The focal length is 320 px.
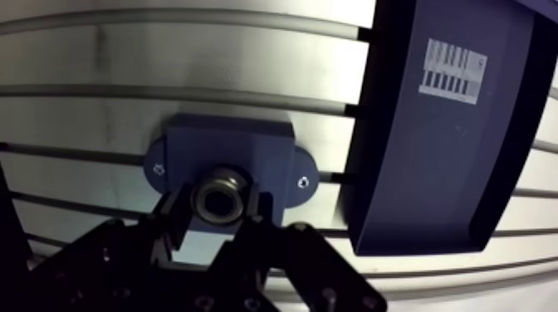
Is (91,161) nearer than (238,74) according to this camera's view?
No

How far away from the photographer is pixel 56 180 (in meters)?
0.22

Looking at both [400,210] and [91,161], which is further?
[400,210]

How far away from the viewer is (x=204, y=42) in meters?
0.17

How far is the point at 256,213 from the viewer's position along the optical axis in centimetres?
14.6

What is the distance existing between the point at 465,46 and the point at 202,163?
18.5 cm

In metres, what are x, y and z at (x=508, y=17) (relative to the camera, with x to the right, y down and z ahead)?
(0.163, -0.103, 0.160)

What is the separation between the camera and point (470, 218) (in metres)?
0.24

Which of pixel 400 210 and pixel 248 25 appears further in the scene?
pixel 400 210

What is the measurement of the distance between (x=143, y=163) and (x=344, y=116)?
0.14 m

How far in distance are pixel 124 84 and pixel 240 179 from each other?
9.8cm

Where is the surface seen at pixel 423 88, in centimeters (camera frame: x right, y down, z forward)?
(9.5, -4.9, 18.5)

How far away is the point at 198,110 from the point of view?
196 millimetres

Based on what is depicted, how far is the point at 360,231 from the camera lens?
0.21m

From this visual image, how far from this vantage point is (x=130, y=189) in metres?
0.22

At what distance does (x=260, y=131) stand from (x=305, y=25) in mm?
70

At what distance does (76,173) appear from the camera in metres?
0.21

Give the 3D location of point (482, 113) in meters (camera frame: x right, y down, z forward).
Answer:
(0.149, -0.037, 0.193)

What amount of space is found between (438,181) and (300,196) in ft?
0.35

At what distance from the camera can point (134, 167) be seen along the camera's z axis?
0.21 m

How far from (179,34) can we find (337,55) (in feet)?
0.31
